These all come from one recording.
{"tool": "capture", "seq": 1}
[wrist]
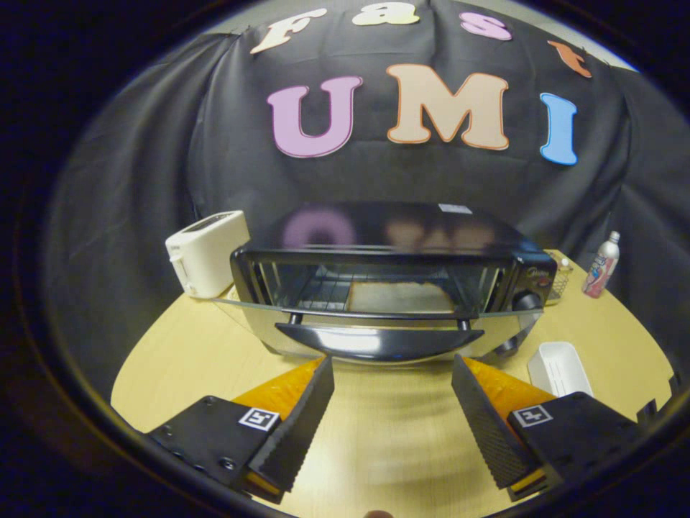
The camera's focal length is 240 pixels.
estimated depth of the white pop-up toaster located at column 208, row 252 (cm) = 43.3
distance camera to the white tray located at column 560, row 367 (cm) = 18.9
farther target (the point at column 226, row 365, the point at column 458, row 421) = point at column 226, row 365
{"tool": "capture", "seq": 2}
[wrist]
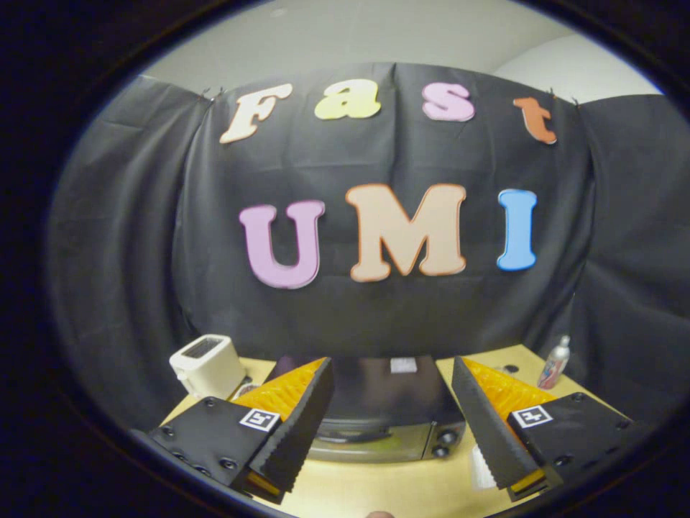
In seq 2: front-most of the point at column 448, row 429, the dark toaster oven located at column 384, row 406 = point at column 448, row 429
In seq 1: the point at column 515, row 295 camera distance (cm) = 18.5
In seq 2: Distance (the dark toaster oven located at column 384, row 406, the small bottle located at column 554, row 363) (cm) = 45.9
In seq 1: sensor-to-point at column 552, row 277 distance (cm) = 16.6
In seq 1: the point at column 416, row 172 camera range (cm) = 61.1
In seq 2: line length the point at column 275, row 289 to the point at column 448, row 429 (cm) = 66.7
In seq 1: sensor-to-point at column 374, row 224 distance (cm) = 27.7
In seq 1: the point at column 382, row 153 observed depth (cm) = 60.2
